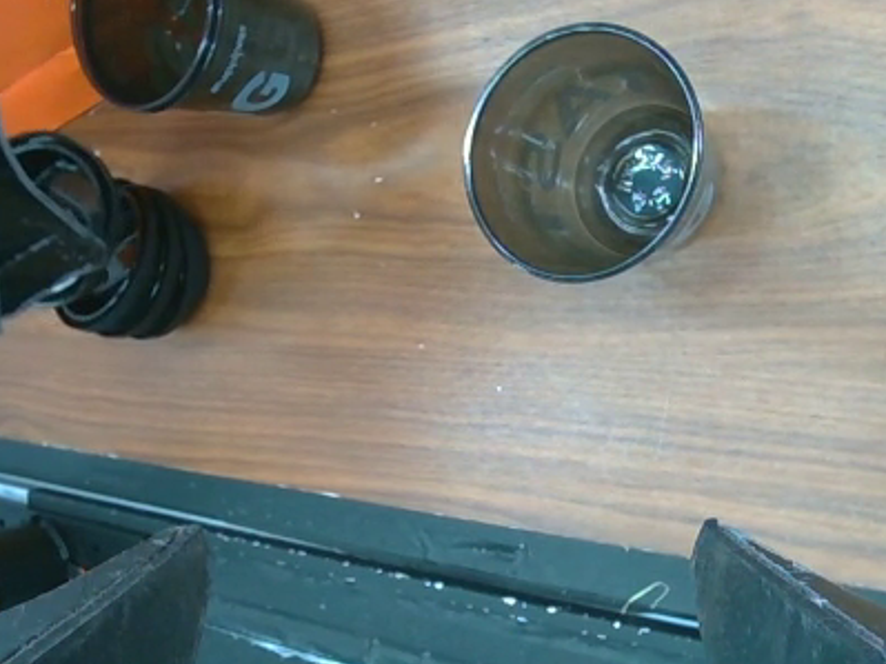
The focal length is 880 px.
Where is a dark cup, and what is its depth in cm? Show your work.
Pixel: (178, 23)
Edge pixels: (72, 4), (311, 9)
Size in pixels = sqrt((311 - 72)^2 + (9 - 4)^2) = 239 px
Physical size ≈ 11.3 cm
Depth = focal length * physical size / size in pixels = 880 * 11.3 / 239 = 41.6 cm
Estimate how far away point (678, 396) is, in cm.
39.7
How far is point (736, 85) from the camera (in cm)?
36.6
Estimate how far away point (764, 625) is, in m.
0.114
